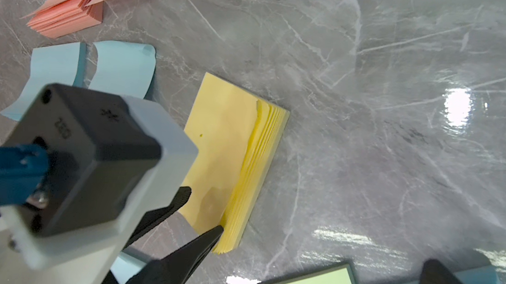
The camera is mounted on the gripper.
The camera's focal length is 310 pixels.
(1) which way must the blue page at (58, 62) travel sideways to end up centred in the photo?
Solution: right
(2) Is 100mm of forward travel enough to carry the fingertips beyond the point where they line up with the blue page? (Y/N)
Solution: N
